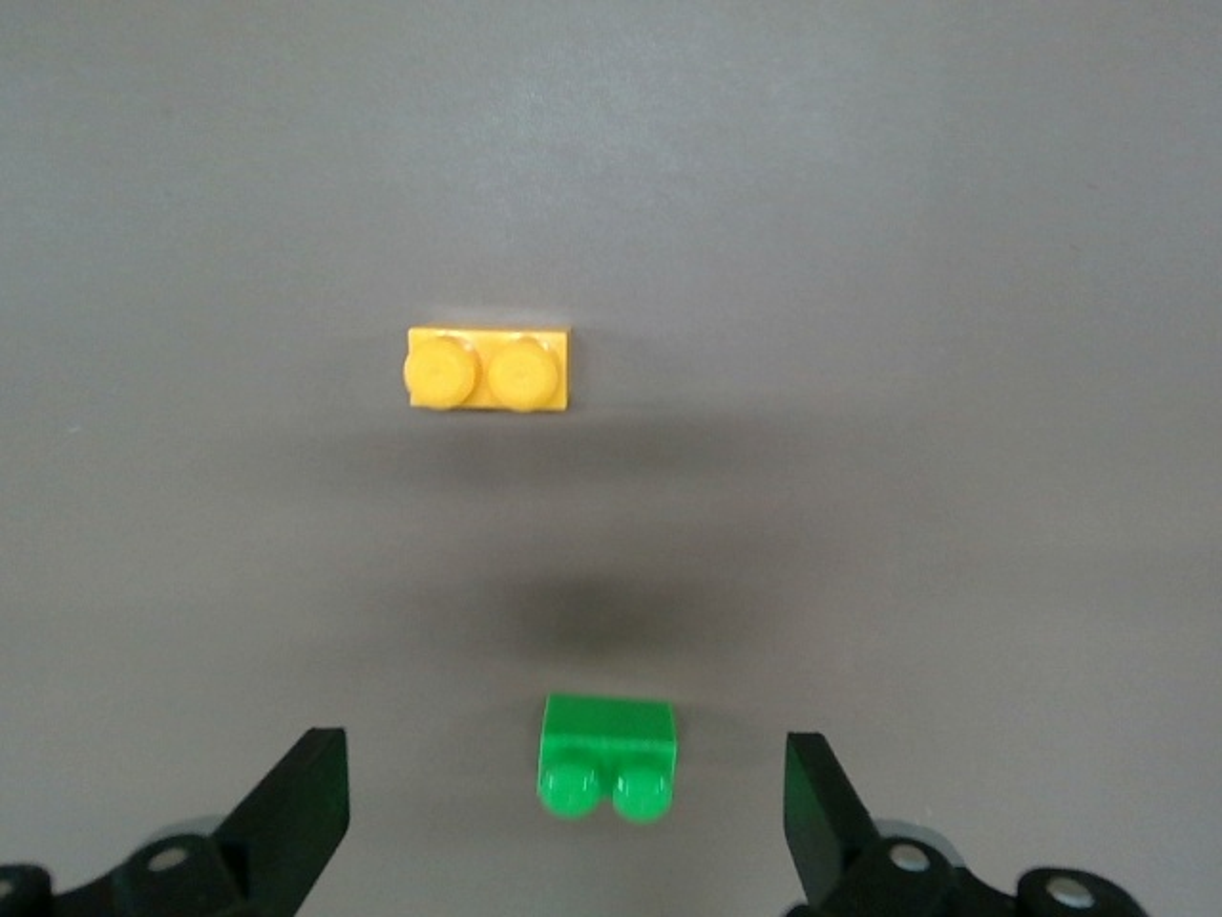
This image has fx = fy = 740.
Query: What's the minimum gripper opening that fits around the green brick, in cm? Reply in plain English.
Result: About 6.3 centimetres across.
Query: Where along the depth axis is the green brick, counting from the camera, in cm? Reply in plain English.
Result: Close to 33.4 centimetres.
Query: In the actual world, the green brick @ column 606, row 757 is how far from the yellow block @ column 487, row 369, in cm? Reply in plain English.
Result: 18.1 centimetres or so.
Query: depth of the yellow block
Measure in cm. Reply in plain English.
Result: I'd estimate 28.9 centimetres.
